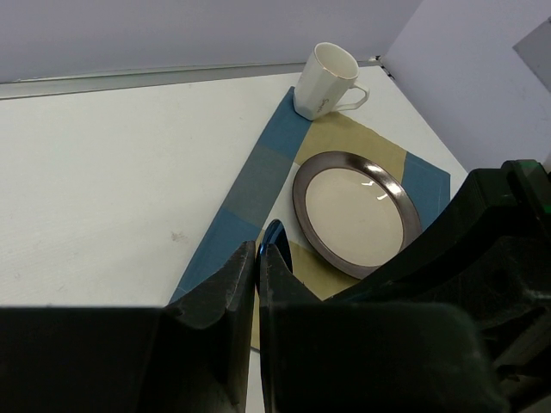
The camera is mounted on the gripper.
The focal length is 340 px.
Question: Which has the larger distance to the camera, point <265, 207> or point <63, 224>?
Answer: Point <265, 207>

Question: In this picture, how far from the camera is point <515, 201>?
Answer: Approx. 0.113 m

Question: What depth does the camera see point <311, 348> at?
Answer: Approx. 0.032 m

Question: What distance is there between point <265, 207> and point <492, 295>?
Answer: Approx. 0.386 m

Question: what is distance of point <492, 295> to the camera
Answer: Approx. 0.103 m

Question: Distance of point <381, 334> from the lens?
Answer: Approx. 0.032 m

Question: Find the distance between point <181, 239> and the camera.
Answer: Approx. 0.417 m

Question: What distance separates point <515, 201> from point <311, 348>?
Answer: Approx. 0.114 m

